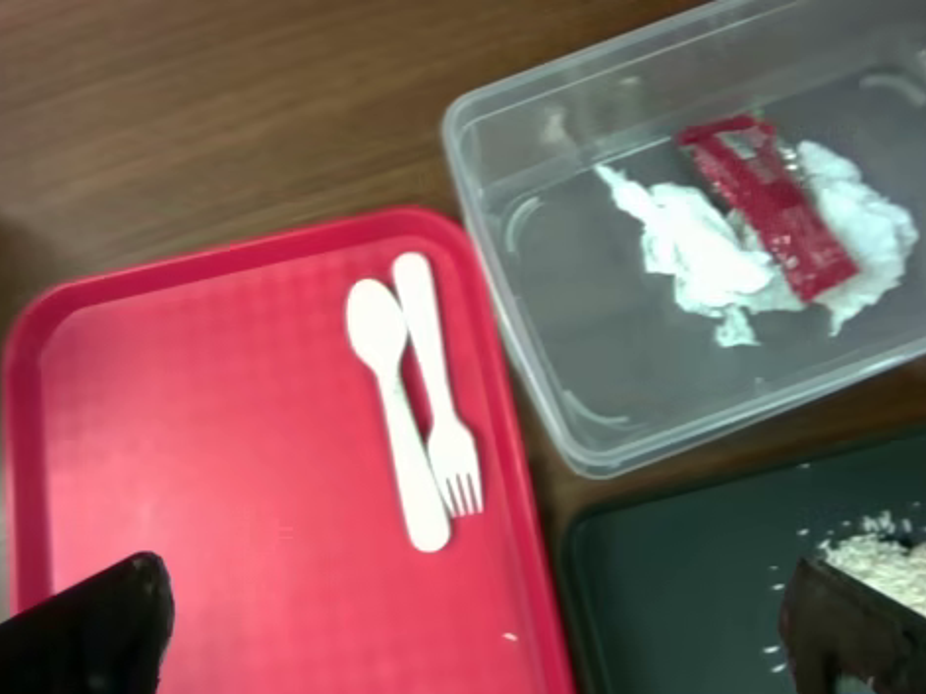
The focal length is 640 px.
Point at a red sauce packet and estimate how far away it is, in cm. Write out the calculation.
Pixel: (732, 146)
Opposite edges: (715, 123), (840, 282)
Size in pixels = √((840 − 715)² + (282 − 123)²) = 202 px
Real size ≈ 12.0 cm
Depth = focal length × real size / size in pixels = 640 × 12.0 / 202 = 38.0 cm
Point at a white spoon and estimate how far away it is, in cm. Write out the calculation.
Pixel: (374, 315)
Opposite edges: (362, 280), (442, 545)
Size in pixels = √((442 − 362)² + (545 − 280)²) = 277 px
Real size ≈ 16.2 cm
Depth = focal length × real size / size in pixels = 640 × 16.2 / 277 = 37.4 cm
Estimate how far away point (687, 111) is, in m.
0.392
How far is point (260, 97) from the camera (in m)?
0.430
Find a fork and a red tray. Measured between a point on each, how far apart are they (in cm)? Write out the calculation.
Fork: pixel (453, 449), depth ≈ 36.3 cm
Red tray: pixel (195, 433), depth ≈ 38.2 cm
Offset across the image ≈ 15.5 cm
Depth offset = 38.2 − 36.3 = 1.9 cm
Distance = √(offset across the image² + depth offset²) = √(15.5² + 1.9²) = 15.6 cm
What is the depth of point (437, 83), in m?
0.420
